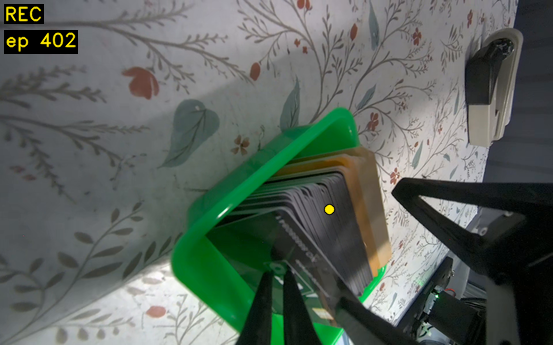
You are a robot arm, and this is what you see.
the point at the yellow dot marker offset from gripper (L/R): Right: 25 mm
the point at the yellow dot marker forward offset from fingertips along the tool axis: 9 mm
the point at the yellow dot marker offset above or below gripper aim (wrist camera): Up: 35 mm
